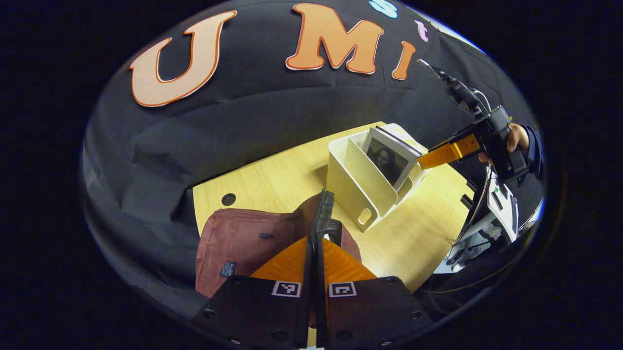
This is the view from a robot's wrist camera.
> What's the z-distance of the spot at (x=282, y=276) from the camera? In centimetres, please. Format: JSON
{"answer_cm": 8}
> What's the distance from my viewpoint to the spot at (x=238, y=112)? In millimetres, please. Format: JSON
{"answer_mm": 368}
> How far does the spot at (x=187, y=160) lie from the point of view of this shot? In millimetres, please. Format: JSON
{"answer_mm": 378}
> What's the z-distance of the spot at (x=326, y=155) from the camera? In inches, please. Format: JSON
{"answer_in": 26}
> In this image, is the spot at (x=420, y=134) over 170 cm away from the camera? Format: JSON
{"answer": false}
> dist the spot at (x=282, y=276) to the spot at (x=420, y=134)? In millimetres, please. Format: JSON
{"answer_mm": 1452}
